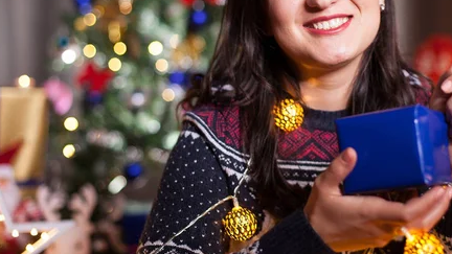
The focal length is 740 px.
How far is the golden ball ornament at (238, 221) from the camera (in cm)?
111.7
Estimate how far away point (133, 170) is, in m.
3.369
